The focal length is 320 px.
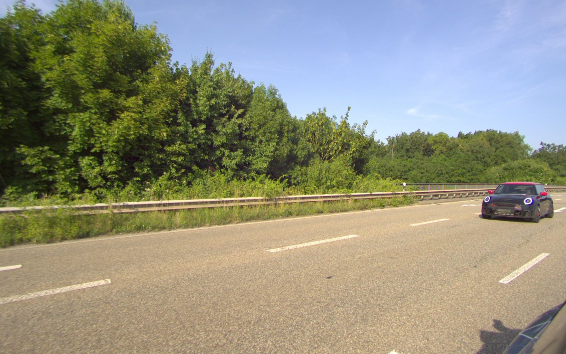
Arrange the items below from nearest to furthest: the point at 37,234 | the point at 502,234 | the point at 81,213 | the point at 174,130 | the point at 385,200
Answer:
1. the point at 37,234
2. the point at 81,213
3. the point at 502,234
4. the point at 174,130
5. the point at 385,200

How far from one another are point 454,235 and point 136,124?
10021mm

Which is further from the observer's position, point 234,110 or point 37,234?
point 234,110

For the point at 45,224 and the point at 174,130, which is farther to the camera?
the point at 174,130

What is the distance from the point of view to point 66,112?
35.1 ft

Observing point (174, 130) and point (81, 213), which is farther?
point (174, 130)

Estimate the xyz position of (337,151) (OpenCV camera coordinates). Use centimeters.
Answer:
(336, -153, 1984)

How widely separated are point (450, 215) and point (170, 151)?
36.9 feet

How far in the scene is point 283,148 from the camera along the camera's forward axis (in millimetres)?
15165

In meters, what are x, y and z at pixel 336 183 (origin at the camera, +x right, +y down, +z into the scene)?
(2.63, 0.32, 15.77)

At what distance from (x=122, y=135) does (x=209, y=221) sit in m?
3.99

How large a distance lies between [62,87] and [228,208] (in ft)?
20.8

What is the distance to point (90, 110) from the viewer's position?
33.8 feet

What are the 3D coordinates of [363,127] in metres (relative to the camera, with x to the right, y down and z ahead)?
(5.97, -3.55, 23.92)

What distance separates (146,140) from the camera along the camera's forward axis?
12.4m

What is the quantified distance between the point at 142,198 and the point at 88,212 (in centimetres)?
312

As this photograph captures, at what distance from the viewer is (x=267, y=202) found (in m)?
12.2

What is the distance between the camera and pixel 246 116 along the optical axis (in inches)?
593

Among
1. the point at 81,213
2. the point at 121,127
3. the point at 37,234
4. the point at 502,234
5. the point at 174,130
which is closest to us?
the point at 37,234

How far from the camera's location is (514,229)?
9.50 metres

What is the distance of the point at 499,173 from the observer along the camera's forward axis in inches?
2622

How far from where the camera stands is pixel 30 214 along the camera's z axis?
23.9 ft

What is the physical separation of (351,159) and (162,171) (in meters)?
12.3
